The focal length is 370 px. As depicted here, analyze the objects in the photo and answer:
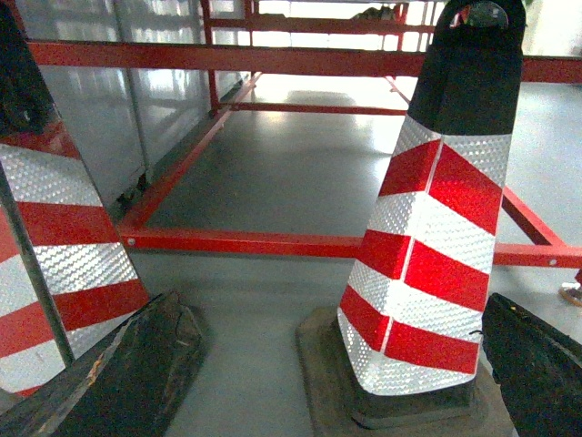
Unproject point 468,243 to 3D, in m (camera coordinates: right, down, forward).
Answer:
(0.231, 0.022, 0.500)

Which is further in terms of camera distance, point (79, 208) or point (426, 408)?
point (426, 408)

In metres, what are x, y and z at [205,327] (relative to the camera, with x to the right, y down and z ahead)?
(-0.214, 0.230, 0.843)

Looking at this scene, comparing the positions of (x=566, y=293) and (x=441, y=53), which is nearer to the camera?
(x=441, y=53)

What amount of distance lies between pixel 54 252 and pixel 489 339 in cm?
49.2

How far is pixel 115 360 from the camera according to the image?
0.239ft

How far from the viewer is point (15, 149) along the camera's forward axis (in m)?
0.398

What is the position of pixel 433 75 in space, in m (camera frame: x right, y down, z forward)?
(0.163, -0.185, 0.446)

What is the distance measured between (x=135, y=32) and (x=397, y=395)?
131.6 centimetres

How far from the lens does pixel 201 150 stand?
1.499 meters

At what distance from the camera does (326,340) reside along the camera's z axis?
2.571 ft

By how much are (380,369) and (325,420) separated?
153 millimetres

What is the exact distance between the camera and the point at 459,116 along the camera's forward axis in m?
0.431

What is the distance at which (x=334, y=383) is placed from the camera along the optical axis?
0.696 m

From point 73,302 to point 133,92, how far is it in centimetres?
94.7

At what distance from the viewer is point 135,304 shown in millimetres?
563

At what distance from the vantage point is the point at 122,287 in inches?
21.21

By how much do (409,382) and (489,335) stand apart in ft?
1.800

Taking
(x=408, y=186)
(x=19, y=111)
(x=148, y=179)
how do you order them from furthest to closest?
(x=148, y=179)
(x=408, y=186)
(x=19, y=111)

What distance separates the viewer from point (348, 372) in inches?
27.30

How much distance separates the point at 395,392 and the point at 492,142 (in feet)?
1.331

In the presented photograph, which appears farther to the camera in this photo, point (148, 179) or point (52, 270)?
point (148, 179)

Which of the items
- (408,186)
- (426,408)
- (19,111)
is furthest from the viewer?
(426,408)
